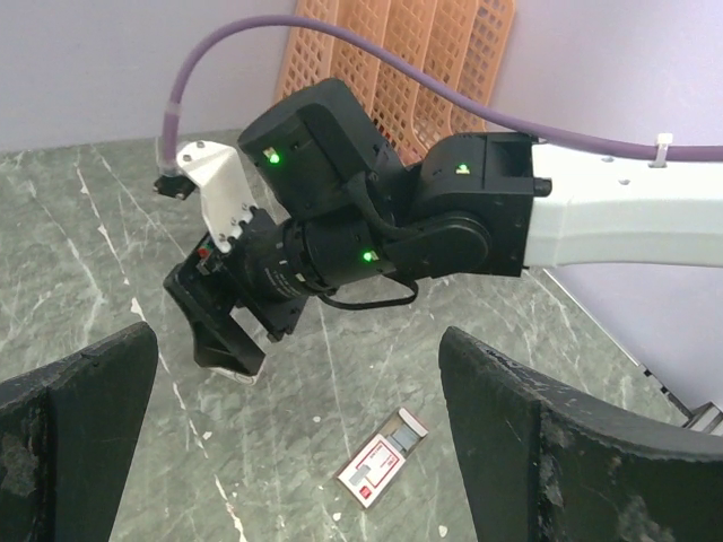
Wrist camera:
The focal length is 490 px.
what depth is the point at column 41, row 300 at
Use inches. 18.6in.
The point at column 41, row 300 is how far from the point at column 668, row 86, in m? 0.798m.
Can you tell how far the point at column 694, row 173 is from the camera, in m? 0.252m.
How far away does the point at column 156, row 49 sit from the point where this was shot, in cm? 61.3cm.
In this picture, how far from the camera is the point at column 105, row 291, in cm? 50.7cm.
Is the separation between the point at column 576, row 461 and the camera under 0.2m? Yes.
